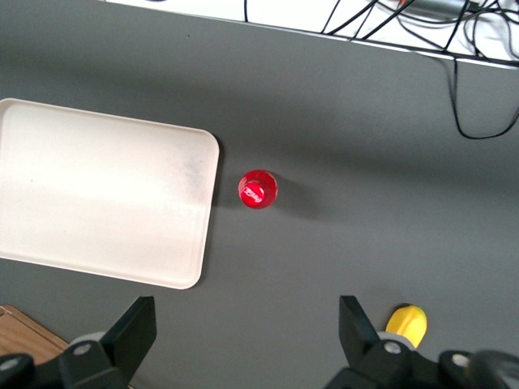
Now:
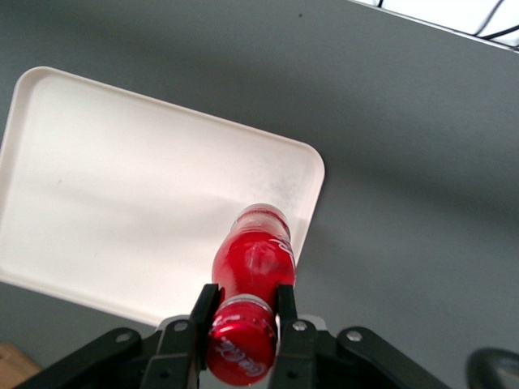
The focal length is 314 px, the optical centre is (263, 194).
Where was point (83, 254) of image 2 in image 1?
[55, 232]
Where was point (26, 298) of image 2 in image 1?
[18, 270]
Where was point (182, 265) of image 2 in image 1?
[128, 231]
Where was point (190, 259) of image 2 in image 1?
[133, 226]
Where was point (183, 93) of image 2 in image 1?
[111, 105]
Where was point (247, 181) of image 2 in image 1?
[166, 163]
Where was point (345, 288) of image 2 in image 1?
[250, 234]
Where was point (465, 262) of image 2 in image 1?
[338, 204]
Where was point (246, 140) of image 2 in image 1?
[161, 133]
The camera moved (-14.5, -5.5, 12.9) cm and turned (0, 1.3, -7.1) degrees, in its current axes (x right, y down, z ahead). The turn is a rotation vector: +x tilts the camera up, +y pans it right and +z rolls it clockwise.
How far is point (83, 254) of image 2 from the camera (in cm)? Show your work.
In image 1: (55, 232)
Lens distortion: small
Without the rotation = (55, 232) rotated by (0, -1.3, 7.1) degrees = (41, 206)
Shift in y = 206 - 254 = -48 px
Pixels from centre = 206 - 194 = 12 px
Depth = (focal length · move down - pixels from centre · move ahead) / shift = (314 · (-5.5) - 12 · 12.9) / (-48) = (-1727 - 154.8) / (-48) = -1881.8 / (-48) = 39.2 cm
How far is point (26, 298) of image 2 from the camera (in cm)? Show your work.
In image 1: (18, 270)
Lens distortion: small
Without the rotation = (18, 270) rotated by (0, -1.3, 7.1) degrees = (-1, 240)
Shift in y = 240 - 298 = -58 px
Pixels from centre = 240 - 194 = 46 px
Depth = (focal length · move down - pixels from centre · move ahead) / shift = (314 · (-5.5) - 46 · 12.9) / (-58) = (-1727 - 593.4) / (-58) = -2320.4 / (-58) = 40.0 cm
